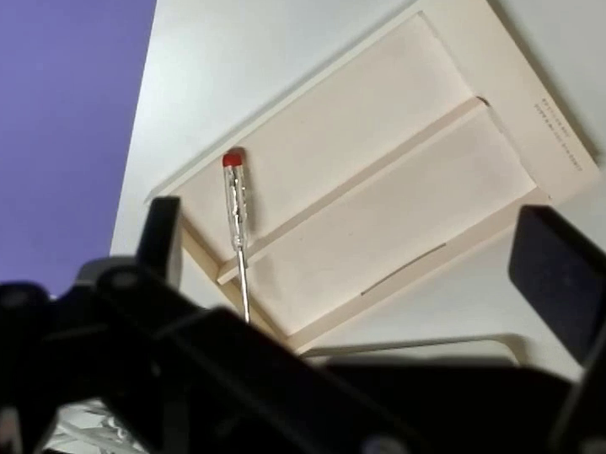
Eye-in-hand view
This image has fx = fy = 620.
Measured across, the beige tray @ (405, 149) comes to 0.18 m.
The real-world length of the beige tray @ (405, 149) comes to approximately 0.28 m.
